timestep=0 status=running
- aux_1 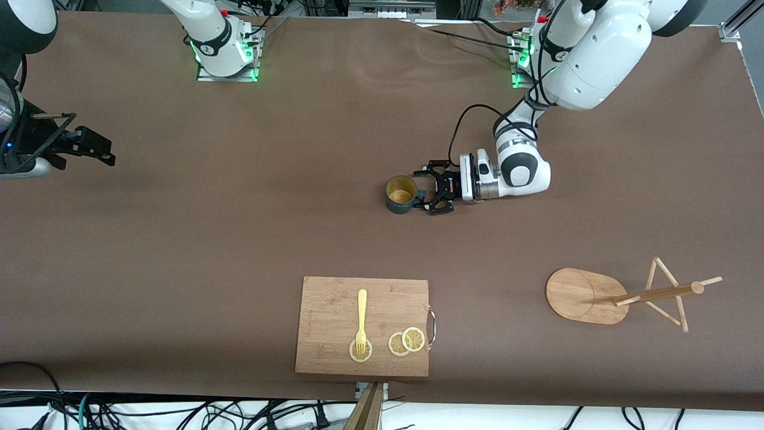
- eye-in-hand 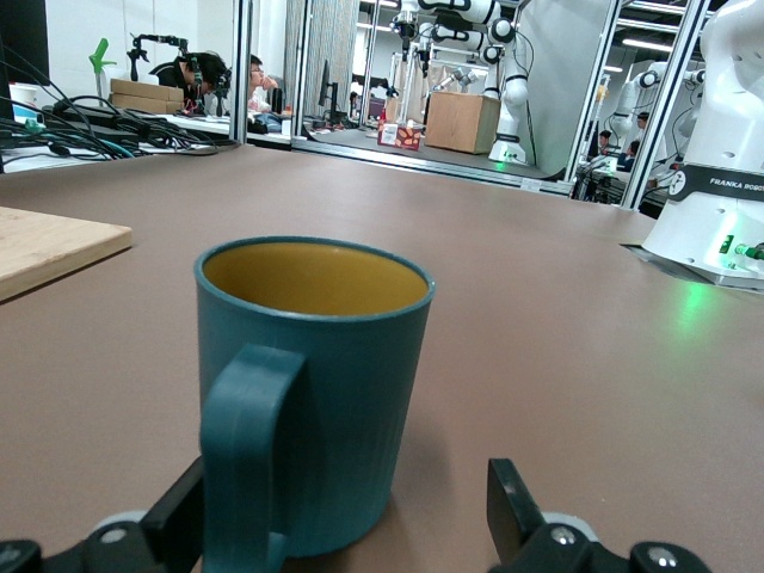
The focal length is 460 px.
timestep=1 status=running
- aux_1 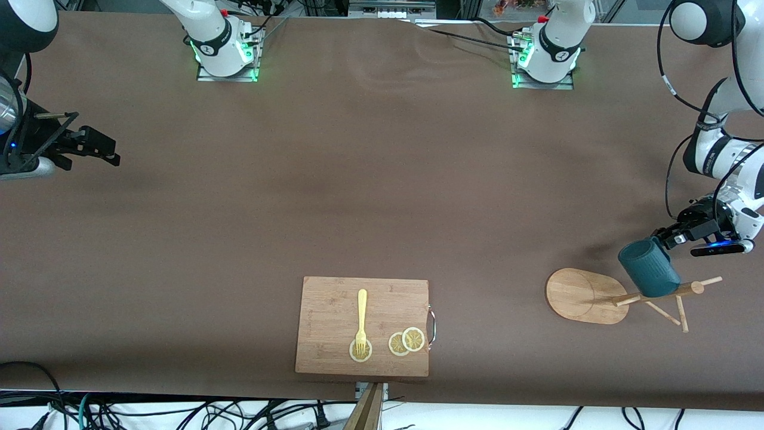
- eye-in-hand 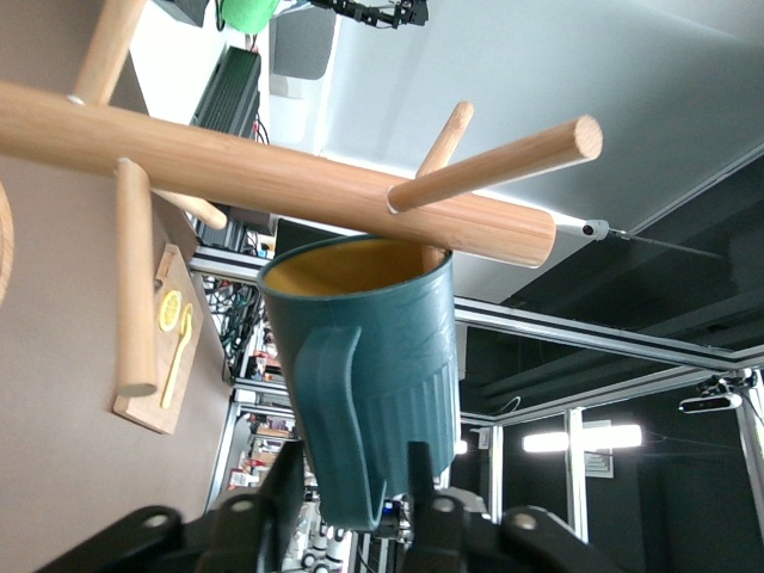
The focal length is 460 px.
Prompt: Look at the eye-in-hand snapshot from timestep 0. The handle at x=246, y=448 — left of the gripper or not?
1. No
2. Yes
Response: 2

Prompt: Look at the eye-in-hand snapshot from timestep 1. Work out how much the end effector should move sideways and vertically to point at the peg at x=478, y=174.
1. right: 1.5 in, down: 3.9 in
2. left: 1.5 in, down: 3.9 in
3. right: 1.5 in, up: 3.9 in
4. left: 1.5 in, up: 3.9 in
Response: 3

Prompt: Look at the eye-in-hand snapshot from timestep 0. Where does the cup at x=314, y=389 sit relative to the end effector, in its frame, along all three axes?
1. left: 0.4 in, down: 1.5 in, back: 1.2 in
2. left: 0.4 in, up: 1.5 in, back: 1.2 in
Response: 2

